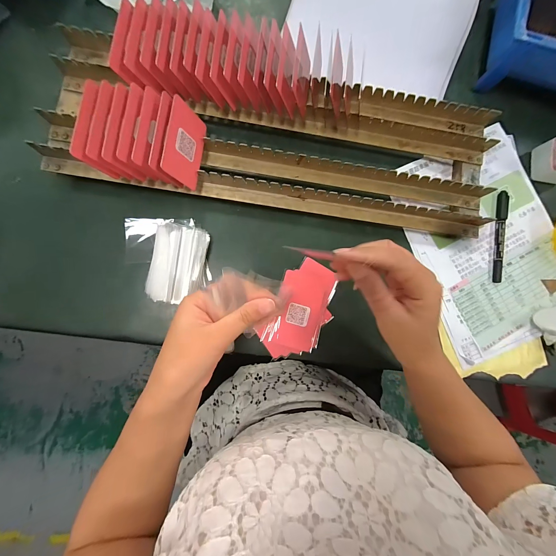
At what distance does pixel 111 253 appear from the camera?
0.340 meters

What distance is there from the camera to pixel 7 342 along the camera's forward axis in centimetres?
98.4

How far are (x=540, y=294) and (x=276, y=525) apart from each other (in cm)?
46.3

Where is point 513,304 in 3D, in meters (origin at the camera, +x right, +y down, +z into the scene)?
(0.345, 0.038, 0.379)

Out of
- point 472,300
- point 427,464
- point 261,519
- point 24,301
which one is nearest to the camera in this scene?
point 261,519

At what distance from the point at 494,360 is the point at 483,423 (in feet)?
0.407

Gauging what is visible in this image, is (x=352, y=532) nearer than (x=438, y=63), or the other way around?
(x=352, y=532)

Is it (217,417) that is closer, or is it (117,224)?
(117,224)

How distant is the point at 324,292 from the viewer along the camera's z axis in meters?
0.349

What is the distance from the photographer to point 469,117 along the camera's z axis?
36.4 cm

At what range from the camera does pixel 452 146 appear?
1.184 ft

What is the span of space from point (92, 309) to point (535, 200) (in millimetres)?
654

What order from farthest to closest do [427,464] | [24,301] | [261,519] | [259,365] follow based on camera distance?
[259,365]
[24,301]
[427,464]
[261,519]

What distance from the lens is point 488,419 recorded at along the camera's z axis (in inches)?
11.29

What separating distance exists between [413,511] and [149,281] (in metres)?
0.326

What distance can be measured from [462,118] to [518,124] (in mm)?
124

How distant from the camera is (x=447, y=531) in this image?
17.6 centimetres

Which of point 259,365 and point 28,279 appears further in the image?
point 259,365

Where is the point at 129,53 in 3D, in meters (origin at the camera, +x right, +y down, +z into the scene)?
(-0.160, -0.242, 0.279)

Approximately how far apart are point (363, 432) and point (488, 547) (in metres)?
0.102

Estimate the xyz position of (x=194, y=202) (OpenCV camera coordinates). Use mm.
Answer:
(-112, -101, 347)

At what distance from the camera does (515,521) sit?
0.211 m

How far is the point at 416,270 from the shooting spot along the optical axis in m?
0.206
